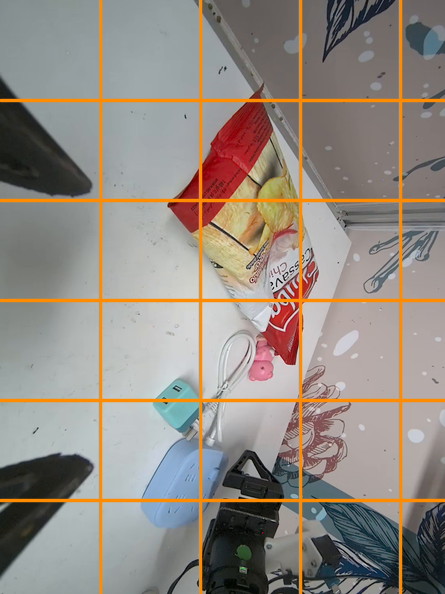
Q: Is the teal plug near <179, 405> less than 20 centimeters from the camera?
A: No
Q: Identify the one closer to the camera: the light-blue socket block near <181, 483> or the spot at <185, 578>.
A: The light-blue socket block near <181, 483>
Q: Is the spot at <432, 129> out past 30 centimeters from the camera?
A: Yes
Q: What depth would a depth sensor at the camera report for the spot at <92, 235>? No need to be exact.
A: Approximately 23 centimeters
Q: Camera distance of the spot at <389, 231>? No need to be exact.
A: Approximately 57 centimeters
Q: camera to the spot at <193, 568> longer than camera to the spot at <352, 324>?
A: No
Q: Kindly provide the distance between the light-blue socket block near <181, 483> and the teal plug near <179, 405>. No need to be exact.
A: Approximately 10 centimeters
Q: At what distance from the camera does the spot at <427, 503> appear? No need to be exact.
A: Approximately 40 centimeters
